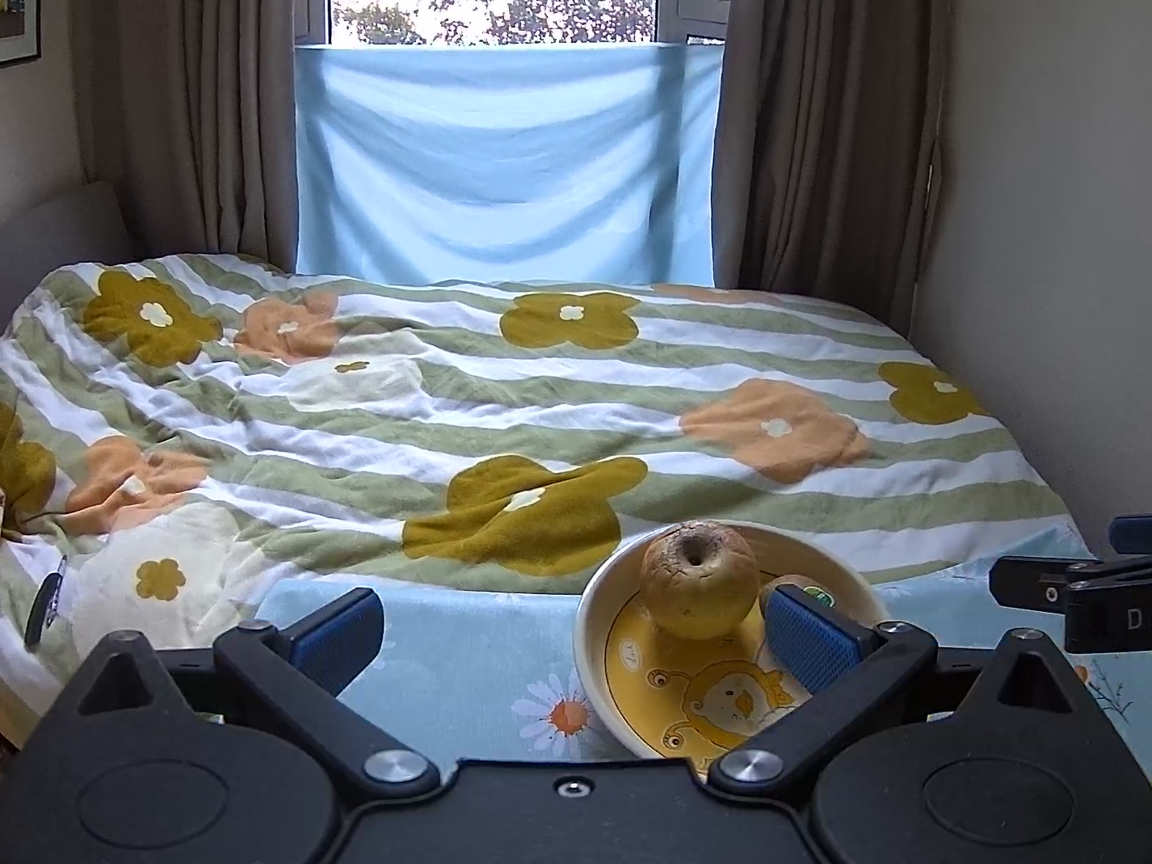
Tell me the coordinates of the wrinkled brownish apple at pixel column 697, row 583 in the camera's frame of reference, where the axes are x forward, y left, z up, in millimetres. (329, -70, -71)
